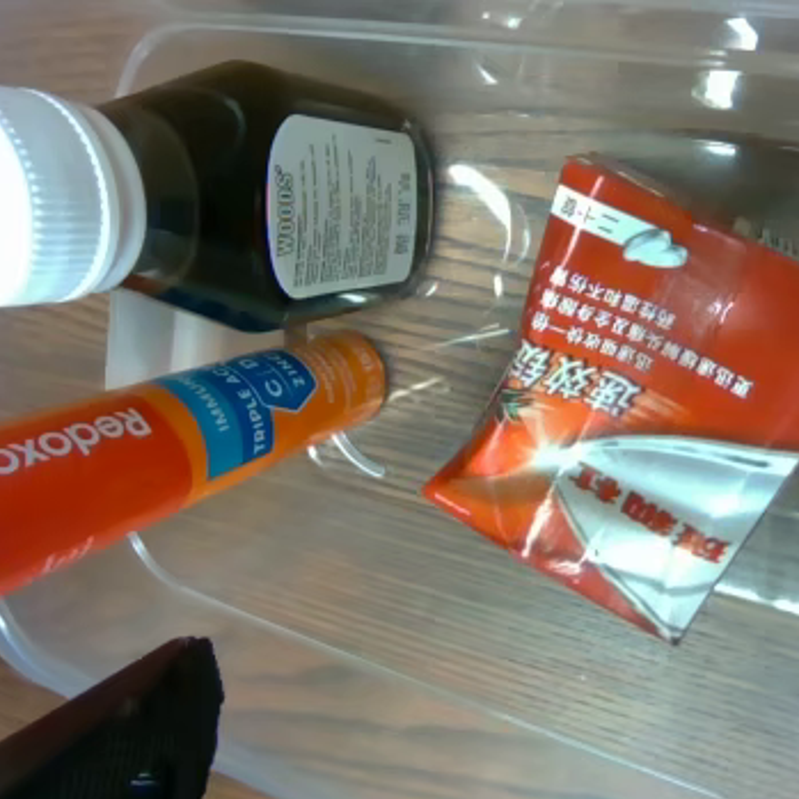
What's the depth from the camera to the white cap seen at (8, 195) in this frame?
9.5 centimeters

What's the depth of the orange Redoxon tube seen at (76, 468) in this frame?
12.1 centimeters

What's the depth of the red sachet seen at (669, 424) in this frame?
15.1 centimeters

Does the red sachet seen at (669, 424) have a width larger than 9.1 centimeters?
no

